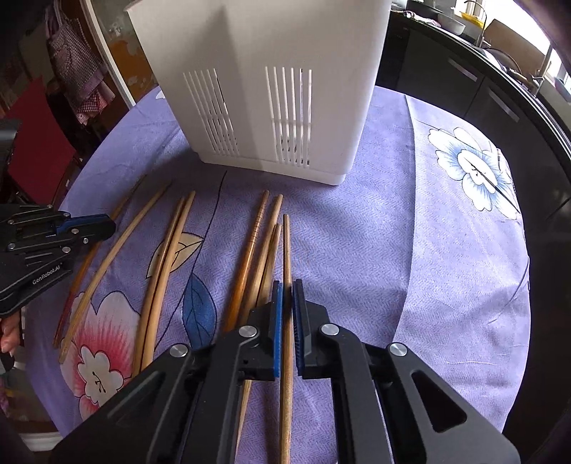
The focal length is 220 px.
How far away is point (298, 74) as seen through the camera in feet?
0.285

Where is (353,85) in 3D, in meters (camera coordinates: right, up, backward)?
(0.034, 0.073, -0.085)

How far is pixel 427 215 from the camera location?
0.153 meters

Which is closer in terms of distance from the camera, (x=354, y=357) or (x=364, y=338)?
(x=354, y=357)

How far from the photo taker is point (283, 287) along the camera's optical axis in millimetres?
130

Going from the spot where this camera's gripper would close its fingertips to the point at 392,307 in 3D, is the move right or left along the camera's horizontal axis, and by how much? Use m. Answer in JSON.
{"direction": "right", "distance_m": 0.071}

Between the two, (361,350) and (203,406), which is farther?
(361,350)

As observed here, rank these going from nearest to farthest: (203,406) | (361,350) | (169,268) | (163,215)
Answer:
1. (203,406)
2. (361,350)
3. (169,268)
4. (163,215)

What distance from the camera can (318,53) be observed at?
0.240ft

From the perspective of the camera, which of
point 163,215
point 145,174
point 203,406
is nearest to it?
point 203,406

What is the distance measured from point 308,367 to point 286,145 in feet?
0.425

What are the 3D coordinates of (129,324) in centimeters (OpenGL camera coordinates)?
(-12.1, -7.0, -13.1)

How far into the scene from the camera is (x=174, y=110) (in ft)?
0.424

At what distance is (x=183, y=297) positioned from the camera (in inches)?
5.49

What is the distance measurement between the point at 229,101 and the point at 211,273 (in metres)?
0.114

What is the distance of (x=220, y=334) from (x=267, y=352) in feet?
0.219

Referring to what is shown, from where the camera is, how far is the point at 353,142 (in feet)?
0.401

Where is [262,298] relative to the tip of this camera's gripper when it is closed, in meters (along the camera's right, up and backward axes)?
(-0.015, -0.003, -0.006)

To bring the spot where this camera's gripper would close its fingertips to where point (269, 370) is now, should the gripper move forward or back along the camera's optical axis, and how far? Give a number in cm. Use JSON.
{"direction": "back", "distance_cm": 6.1}

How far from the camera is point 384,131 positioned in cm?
19.6

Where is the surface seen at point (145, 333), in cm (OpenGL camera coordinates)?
(-10.2, -7.2, -12.6)

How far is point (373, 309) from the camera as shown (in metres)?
0.129

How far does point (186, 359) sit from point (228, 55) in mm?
138

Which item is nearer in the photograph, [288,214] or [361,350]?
[361,350]

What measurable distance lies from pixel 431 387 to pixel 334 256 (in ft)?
0.349

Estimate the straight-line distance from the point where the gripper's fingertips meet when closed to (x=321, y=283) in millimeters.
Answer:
25

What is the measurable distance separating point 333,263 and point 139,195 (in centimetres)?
18.7
